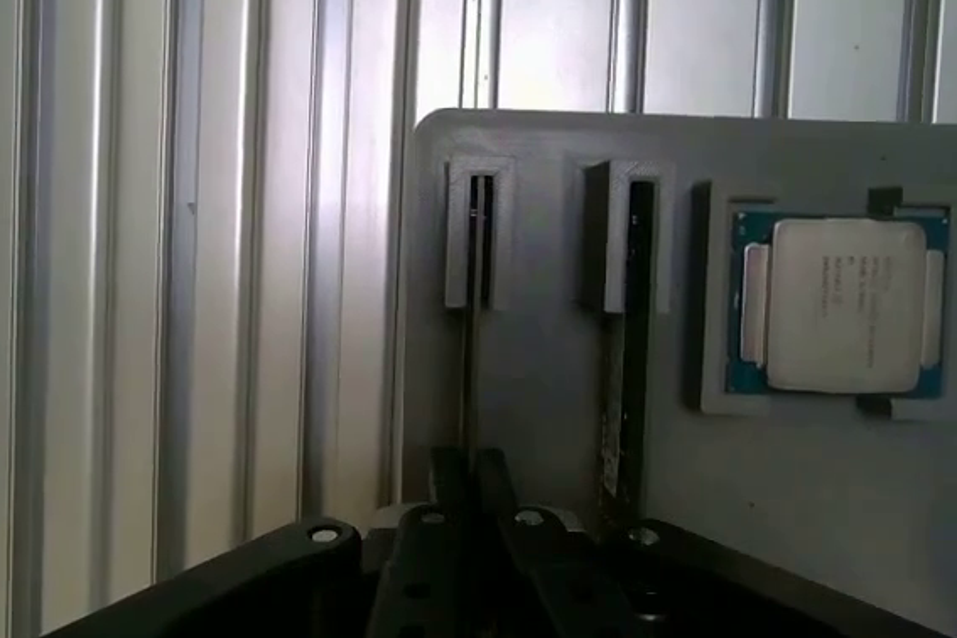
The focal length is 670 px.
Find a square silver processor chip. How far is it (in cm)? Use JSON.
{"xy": [846, 277], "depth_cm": 15.8}
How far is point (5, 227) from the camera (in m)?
0.181
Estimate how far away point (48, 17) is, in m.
0.182
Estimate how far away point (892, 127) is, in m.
0.171
